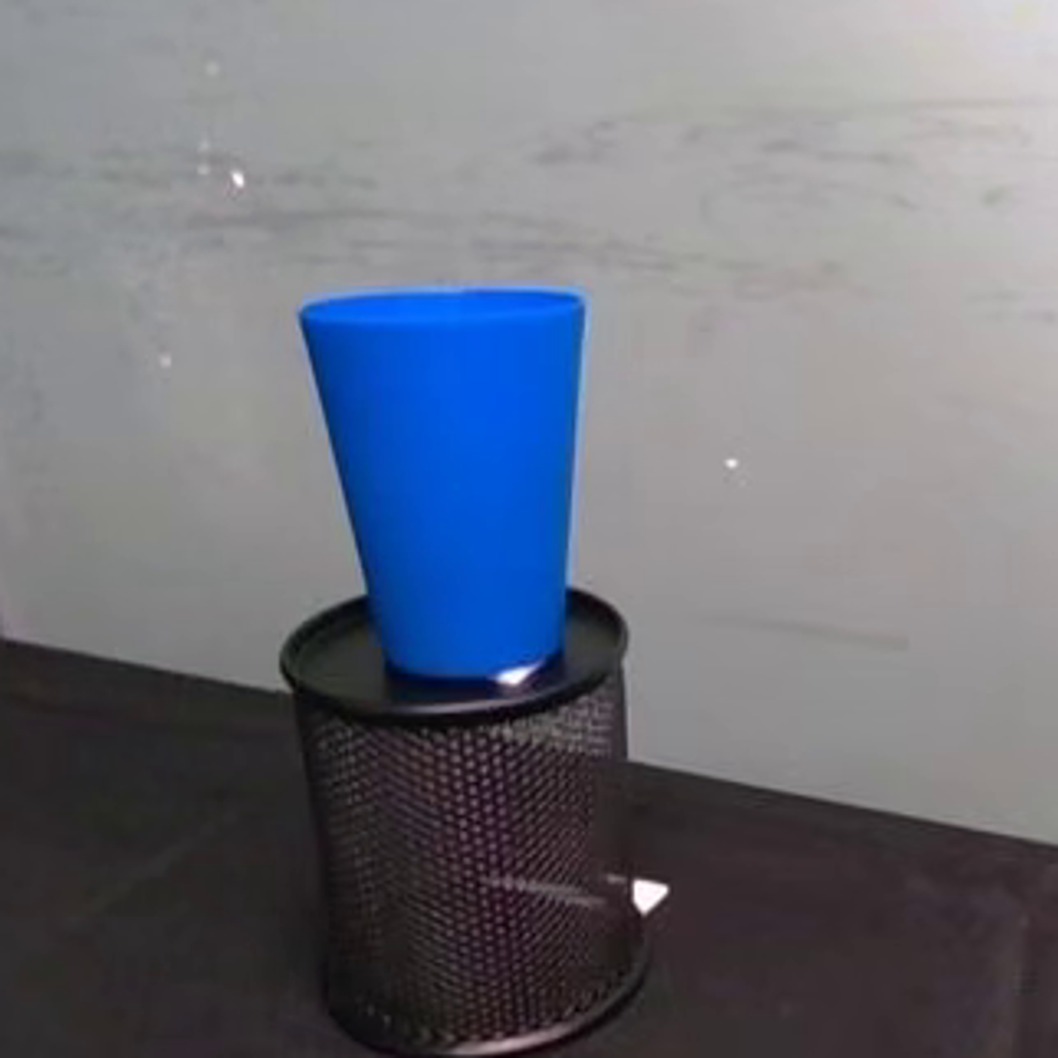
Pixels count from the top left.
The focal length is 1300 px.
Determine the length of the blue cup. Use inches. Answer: Around 3.7 inches
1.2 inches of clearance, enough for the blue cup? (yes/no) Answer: No
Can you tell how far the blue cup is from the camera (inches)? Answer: Around 10.4 inches
